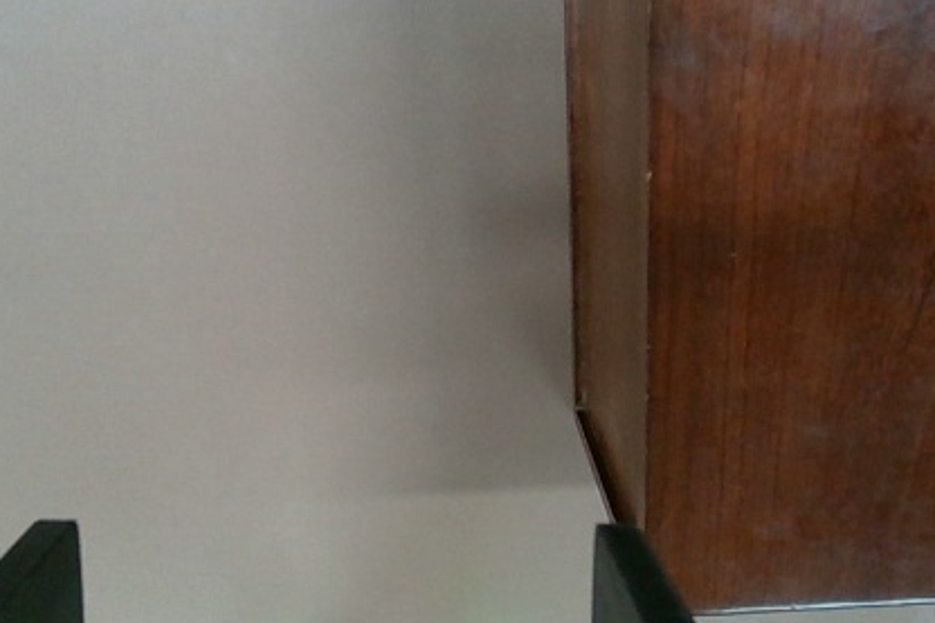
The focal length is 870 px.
The left/right displacement of the box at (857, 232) relative to the tool tip is 21.2 cm right.
In the gripper frame, the vertical correction needed to align with the box is 4.6 cm up.
The approach depth from the fingertips to the box is about 21.6 cm.
